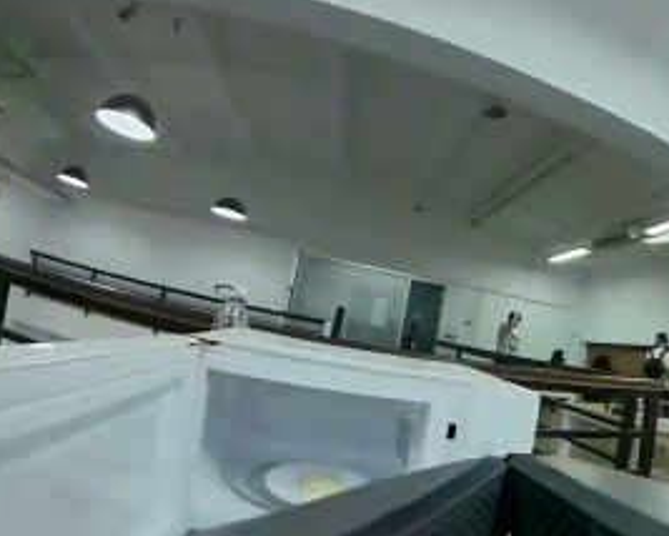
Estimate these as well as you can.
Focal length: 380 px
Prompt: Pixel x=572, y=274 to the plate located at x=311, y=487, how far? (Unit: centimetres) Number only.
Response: 583.7

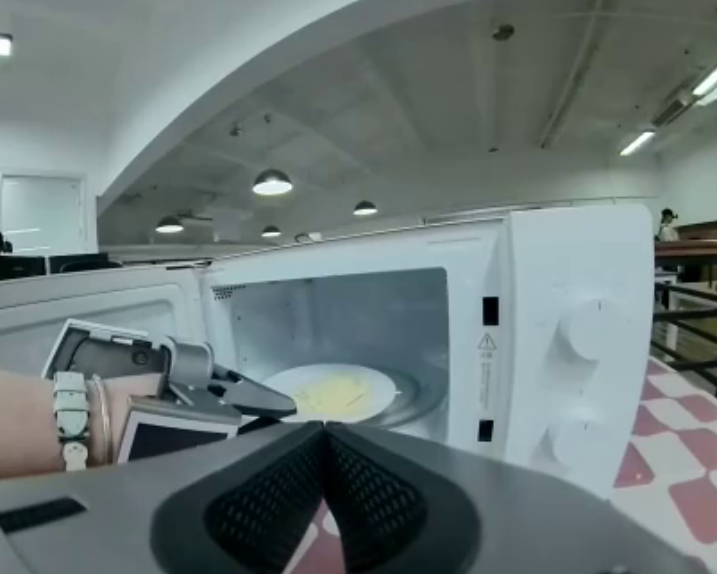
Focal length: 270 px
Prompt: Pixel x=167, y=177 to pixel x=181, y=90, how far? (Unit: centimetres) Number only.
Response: 351.1

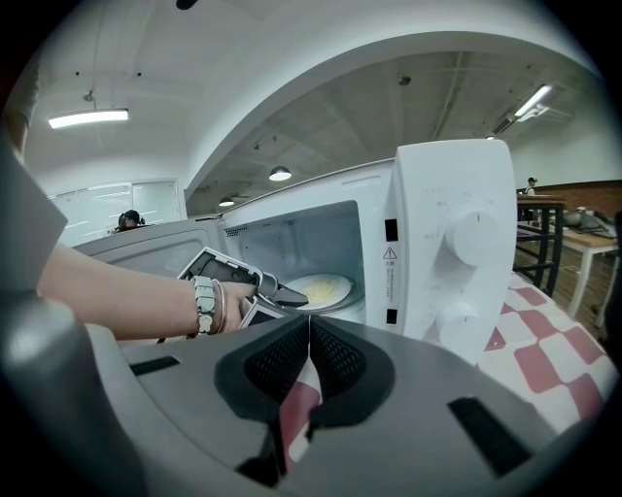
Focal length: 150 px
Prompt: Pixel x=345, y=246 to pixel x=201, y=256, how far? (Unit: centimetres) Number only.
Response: 36.3

